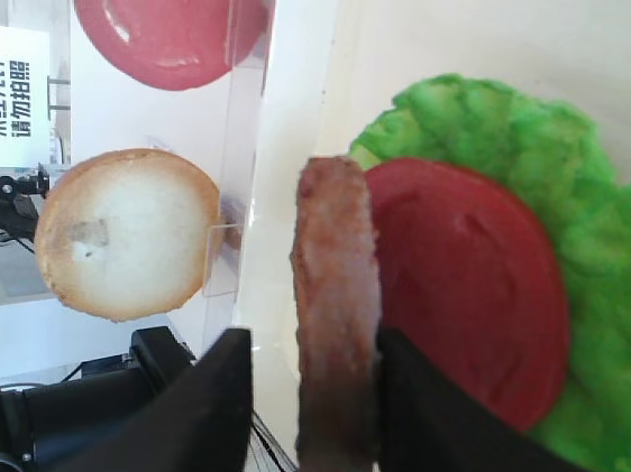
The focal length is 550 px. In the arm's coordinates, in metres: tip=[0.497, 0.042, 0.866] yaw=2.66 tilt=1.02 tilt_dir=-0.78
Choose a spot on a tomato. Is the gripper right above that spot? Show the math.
Tomato: at (466, 304)
Spot straight below the gripper: (451, 334)
Error right in the picture ≈ 0.004 m
Error up in the picture ≈ 0.009 m
Picture right, in the arm's axes = (cos(yaw), sin(yaw)) = (cos(2.66), sin(2.66)) = (-0.886, 0.463)
Picture up, in the arm's axes = (-sin(yaw), cos(yaw)) = (-0.463, -0.886)
Move = error right × picture right + error up × picture up = 0.004 × (-0.886, 0.463) + 0.009 × (-0.463, -0.886) = (-0.008, -0.006) m
Target = tip + move = (0.497, 0.042) + (-0.008, -0.006) = (0.489, 0.036) m
Length of the move = √((-0.008)² + (-0.006)²) = 0.010 m
Lined up (within 0.02 m)? 0.010 < 0.02, so yes
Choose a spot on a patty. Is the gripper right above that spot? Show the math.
Patty: at (337, 338)
Spot straight below the gripper: (451, 334)
Error right in the picture ≈ 0.010 m (measured in the arm's xy plane; from this camera angle, the point appears left of the landing spot)
Error up in the picture ≈ 0.009 m
Picture right, in the arm's axes = (cos(yaw), sin(yaw)) = (cos(2.66), sin(2.66)) = (-0.886, 0.463)
Picture up, in the arm's axes = (-sin(yaw), cos(yaw)) = (-0.463, -0.886)
Move = error right × picture right + error up × picture up = 0.010 × (-0.886, 0.463) + 0.009 × (-0.463, -0.886) = (-0.013, -0.003) m
Target = tip + move = (0.497, 0.042) + (-0.013, -0.003) = (0.484, 0.039) m
Length of the move = √((-0.013)² + (-0.003)²) = 0.013 m
Lined up (within 0.02 m)? 0.013 < 0.02, so yes
